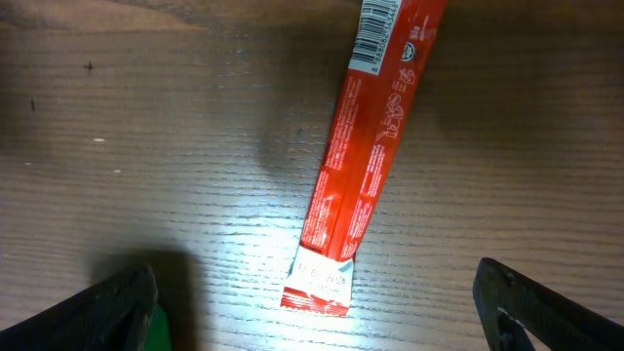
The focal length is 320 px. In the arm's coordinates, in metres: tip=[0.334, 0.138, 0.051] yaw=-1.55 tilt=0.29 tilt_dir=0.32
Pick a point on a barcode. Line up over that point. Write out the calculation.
Barcode: pixel (367, 40)
Spot straight below the gripper: (319, 232)
Gap right in the picture ≈ 0.020 m
Gap up in the picture ≈ 0.084 m
Picture right, in the arm's axes = (cos(yaw), sin(yaw)) = (cos(-1.55), sin(-1.55)) = (0.021, -1.000)
Picture up, in the arm's axes = (-sin(yaw), cos(yaw)) = (1.000, 0.021)
Move = gap right * picture right + gap up * picture up = 0.020 * (0.021, -1.000) + 0.084 * (1.000, 0.021) = (0.084, -0.018) m
New position = tip + move = (0.334, 0.138) + (0.084, -0.018) = (0.418, 0.120) m
Length of the move = sqrt(0.084^2 + (-0.018)^2) = 0.086 m
Lined up already (within 0.02 m)? 0.086 >= 0.02, so no
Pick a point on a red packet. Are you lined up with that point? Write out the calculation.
Red packet: pixel (400, 22)
Spot straight below the gripper: (319, 232)
Gap right in the picture ≈ 0.033 m
Gap up in the picture ≈ 0.090 m
Picture right, in the arm's axes = (cos(yaw), sin(yaw)) = (cos(-1.55), sin(-1.55)) = (0.021, -1.000)
Picture up, in the arm's axes = (-sin(yaw), cos(yaw)) = (1.000, 0.021)
Move = gap right * picture right + gap up * picture up = 0.033 * (0.021, -1.000) + 0.090 * (1.000, 0.021) = (0.091, -0.031) m
New position = tip + move = (0.334, 0.138) + (0.091, -0.031) = (0.425, 0.107) m
Length of the move = sqrt(0.091^2 + (-0.031)^2) = 0.096 m
Lined up (within 0.02 m)? 0.096 >= 0.02, so no
